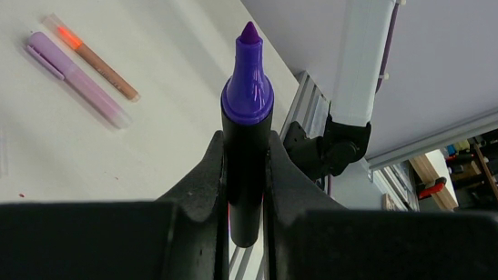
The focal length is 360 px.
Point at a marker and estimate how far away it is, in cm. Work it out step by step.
Location: (249, 93)
Edges: (224, 134), (269, 134)
Span in pixels = 269 - 224 = 45 px
Physical span ~ 1.4 cm
Depth = focal length * physical span / span in pixels = 360 * 1.4 / 45 = 11.2 cm
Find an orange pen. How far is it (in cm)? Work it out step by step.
Location: (52, 22)
Edges: (47, 17), (136, 100)
Span in pixels = sqrt((136 - 47)**2 + (100 - 17)**2) = 122 px
Physical span ~ 11.8 cm
Depth = focal length * physical span / span in pixels = 360 * 11.8 / 122 = 34.8 cm
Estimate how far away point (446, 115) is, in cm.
79.6
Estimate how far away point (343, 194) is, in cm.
70.9
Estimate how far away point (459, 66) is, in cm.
73.5
